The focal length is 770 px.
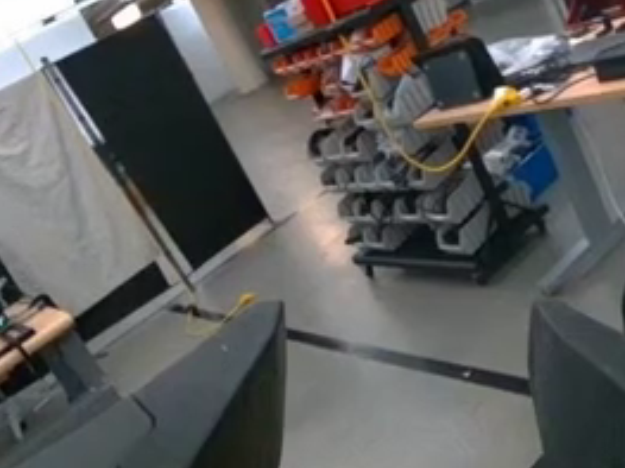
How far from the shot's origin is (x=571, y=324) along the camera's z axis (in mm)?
94

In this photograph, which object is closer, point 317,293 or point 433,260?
point 433,260

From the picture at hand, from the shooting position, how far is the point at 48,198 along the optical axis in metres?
4.155

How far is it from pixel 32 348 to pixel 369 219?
1670 mm

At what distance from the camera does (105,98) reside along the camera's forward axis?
4.295 metres

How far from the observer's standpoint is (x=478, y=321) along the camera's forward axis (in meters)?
3.027

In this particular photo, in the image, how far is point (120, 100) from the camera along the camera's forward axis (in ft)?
14.219

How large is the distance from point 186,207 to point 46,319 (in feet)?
6.497

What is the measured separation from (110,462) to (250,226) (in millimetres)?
4745

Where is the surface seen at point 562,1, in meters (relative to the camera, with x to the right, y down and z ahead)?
(1.714, -1.598, 5.146)

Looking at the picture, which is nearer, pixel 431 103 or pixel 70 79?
pixel 431 103

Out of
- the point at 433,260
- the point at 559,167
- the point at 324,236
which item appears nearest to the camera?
the point at 559,167

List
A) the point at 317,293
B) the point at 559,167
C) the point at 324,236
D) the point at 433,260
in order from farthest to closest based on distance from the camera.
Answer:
the point at 324,236 → the point at 317,293 → the point at 433,260 → the point at 559,167

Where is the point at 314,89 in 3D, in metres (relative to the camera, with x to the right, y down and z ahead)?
(0.014, -0.660, 3.481)

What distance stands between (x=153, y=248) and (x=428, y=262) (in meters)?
1.754

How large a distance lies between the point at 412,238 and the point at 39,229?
78.08 inches

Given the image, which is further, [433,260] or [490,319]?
[433,260]

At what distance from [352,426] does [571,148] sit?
1340 mm

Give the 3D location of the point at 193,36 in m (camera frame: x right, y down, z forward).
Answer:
(-0.773, -1.293, 5.021)

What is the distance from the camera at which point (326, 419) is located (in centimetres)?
290.4

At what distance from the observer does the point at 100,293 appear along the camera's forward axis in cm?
430.9

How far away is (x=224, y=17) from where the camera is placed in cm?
513.2

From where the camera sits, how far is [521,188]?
135.00 inches
